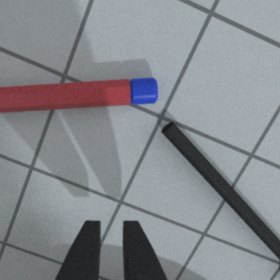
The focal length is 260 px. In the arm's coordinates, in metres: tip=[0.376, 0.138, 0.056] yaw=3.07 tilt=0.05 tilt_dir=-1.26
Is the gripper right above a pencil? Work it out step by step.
Pencil: pixel (41, 97)
Going straight down, the gripper lands at: (112, 212)
Error right in the picture ≈ -0.026 m
Error up in the picture ≈ 0.051 m
Picture right, in the arm's axes = (cos(yaw), sin(yaw)) = (cos(3.07), sin(3.07)) = (-0.997, 0.072)
Picture up, in the arm's axes = (-sin(yaw), cos(yaw)) = (-0.072, -0.997)
Move = error right × picture right + error up × picture up = -0.026 × (-0.997, 0.072) + 0.051 × (-0.072, -0.997) = (0.022, -0.053) m
New position = tip + move = (0.376, 0.138) + (0.022, -0.053) = (0.398, 0.085) m
Length of the move = √(0.022² + (-0.053)²) = 0.057 m
Lined up (within 0.02 m)? 0.057 ≥ 0.02, so no
